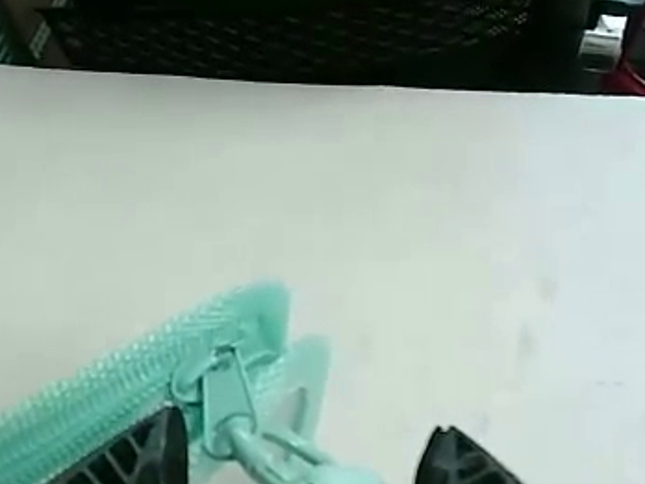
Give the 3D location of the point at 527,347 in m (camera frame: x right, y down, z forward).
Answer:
(0.081, 0.042, 0.339)

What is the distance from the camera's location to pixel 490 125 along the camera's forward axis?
397 millimetres

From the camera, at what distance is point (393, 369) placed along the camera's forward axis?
13.15 inches

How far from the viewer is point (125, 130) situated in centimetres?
40.2

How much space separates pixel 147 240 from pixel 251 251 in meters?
0.047

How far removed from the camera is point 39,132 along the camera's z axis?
0.403 metres

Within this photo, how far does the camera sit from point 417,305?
349mm

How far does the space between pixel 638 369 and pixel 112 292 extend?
215 mm

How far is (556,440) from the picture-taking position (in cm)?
31.8

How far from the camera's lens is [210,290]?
13.98 inches

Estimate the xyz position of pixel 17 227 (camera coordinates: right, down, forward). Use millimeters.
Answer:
(-139, -7, 375)

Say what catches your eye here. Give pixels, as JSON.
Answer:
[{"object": "teal zipper", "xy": [41, 442]}]

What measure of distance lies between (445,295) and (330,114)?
108mm

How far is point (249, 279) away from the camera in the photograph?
0.357m

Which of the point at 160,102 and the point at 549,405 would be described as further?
the point at 160,102

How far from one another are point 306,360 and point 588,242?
12.9 centimetres
